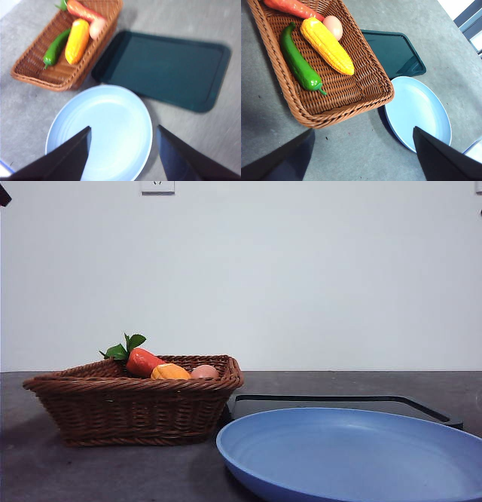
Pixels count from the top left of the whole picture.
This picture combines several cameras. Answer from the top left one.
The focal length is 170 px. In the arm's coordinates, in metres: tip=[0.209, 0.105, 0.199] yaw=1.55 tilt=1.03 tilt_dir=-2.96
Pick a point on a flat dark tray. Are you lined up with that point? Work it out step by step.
Flat dark tray: at (165, 68)
Spot straight below the gripper: (161, 174)
Gap right in the picture ≈ 0.038 m
Gap up in the picture ≈ 0.199 m
Picture right, in the arm's axes = (cos(yaw), sin(yaw)) = (cos(1.55), sin(1.55)) = (0.021, 1.000)
Picture up, in the arm's axes = (-sin(yaw), cos(yaw)) = (-1.000, 0.021)
Move = gap right × picture right + gap up × picture up = 0.038 × (0.021, 1.000) + 0.199 × (-1.000, 0.021) = (-0.198, 0.042) m
Goal = tip + move = (0.209, 0.105) + (-0.198, 0.042) = (0.011, 0.147) m
Length of the move = √((-0.198)² + 0.042²) = 0.202 m
Lined up (within 0.02 m)? 0.202 ≥ 0.02, so no
